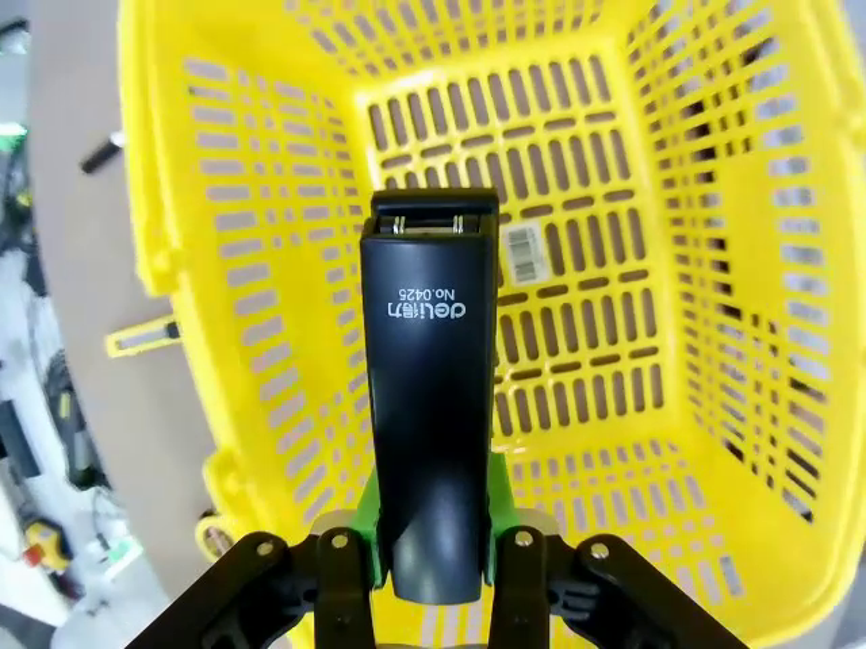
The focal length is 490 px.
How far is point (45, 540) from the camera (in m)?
0.648
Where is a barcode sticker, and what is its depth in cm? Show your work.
Location: (524, 244)
Endpoints: (521, 225), (532, 283)
Apparent span = sqrt((532 - 521)**2 + (283 - 225)**2) = 59 px
Real span ~ 3.9 cm
Depth = focal length * real span / apparent span = 490 * 3.9 / 59 = 32.4 cm
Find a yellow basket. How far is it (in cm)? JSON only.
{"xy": [671, 145], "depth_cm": 24.5}
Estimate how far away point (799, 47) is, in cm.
11.7
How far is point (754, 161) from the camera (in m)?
0.173
